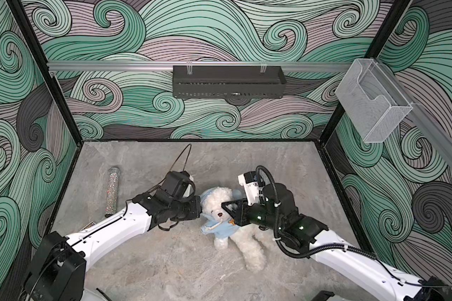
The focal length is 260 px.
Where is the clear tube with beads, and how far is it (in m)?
(113, 172), 1.055 m
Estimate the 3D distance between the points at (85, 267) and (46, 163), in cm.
71.9
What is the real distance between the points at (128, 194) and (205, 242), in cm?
36.6
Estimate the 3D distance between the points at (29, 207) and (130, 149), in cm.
47.1
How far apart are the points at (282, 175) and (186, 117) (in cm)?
49.4
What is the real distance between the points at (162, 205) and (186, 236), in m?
0.361
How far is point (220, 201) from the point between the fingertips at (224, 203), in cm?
2.0
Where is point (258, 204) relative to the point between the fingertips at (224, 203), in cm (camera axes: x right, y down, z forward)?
8.1, -1.3, -9.1
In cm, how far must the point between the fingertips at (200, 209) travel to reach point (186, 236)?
14.9
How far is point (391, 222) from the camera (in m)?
0.866
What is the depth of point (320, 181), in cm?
108.4
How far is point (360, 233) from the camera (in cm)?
98.6
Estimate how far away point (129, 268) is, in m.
0.855
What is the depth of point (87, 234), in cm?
47.9
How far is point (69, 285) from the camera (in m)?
0.423
